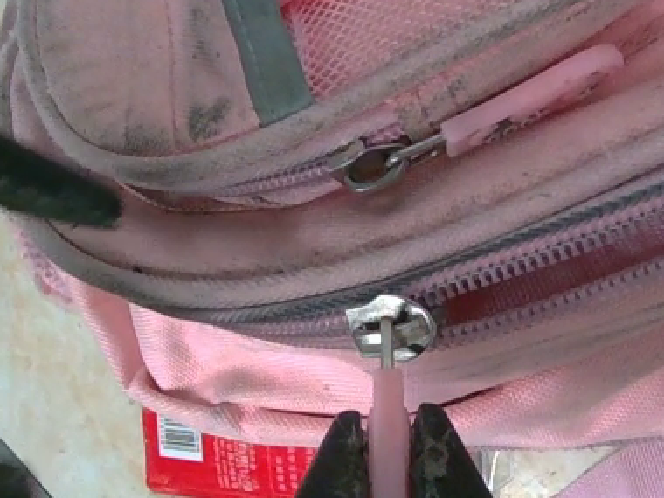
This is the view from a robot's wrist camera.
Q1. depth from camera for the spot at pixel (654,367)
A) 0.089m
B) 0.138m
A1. B

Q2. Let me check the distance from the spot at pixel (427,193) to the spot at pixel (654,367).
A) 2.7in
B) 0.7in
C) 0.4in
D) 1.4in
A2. A

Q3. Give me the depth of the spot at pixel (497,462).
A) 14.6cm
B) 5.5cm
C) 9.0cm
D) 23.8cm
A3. D

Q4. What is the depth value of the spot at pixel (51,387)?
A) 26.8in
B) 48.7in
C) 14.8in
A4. C

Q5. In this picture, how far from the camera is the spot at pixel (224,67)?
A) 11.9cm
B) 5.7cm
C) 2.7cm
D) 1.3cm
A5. A

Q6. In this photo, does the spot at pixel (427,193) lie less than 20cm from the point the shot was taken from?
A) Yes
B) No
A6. A

